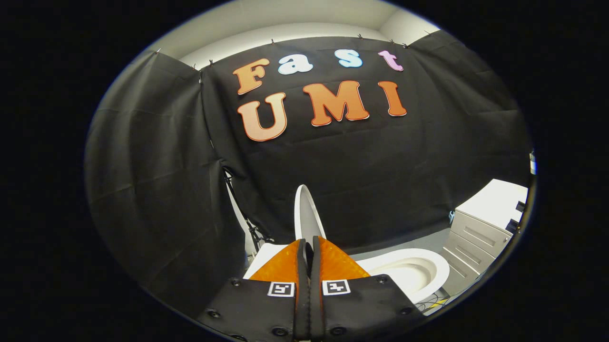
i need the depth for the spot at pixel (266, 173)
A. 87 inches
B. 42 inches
B
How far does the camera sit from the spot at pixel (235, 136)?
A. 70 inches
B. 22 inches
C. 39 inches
C
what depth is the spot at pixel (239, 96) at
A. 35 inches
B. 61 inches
A
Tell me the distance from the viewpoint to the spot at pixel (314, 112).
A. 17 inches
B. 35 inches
B
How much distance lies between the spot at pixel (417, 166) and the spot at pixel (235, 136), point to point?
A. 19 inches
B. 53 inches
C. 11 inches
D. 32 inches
B
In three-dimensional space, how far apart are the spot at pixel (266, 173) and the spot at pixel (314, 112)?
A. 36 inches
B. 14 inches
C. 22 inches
C
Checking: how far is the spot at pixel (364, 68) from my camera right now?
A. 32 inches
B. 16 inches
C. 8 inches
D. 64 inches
A
